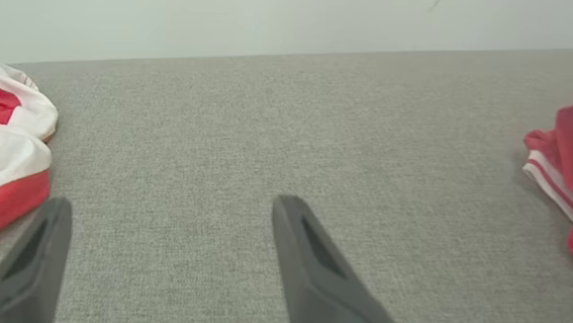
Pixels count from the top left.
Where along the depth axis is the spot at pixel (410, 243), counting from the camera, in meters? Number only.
0.248
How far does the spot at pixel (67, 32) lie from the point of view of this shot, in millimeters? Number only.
590
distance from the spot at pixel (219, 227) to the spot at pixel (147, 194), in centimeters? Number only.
4.8
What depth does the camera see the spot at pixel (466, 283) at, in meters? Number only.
0.233
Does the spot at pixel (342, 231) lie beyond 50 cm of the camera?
No
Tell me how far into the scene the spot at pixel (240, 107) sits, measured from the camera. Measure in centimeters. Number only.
35.4
